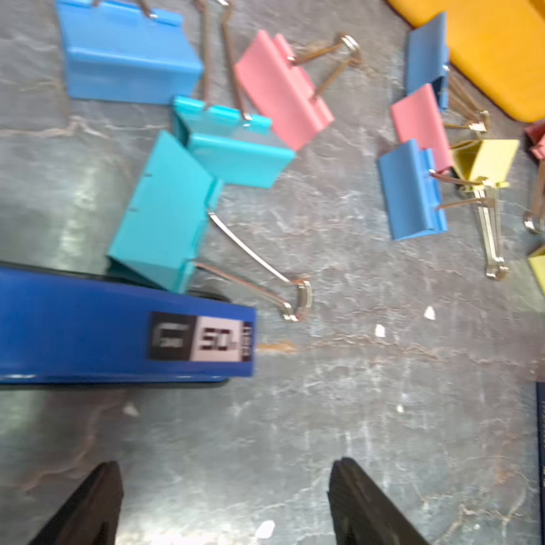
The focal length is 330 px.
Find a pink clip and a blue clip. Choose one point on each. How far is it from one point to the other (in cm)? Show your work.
Pink clip: at (416, 114), depth ≈ 21.2 cm
Blue clip: at (130, 57), depth ≈ 12.5 cm
Offset in the image plane ≈ 16.1 cm
Depth offset = 21.2 - 12.5 = 8.7 cm
Straight-line distance = sqrt(offset in the image plane^2 + depth offset^2) = sqrt(16.1^2 + 8.7^2) = 18.3 cm
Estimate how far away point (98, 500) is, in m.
0.079
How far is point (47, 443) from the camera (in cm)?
11.5
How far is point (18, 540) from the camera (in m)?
0.108
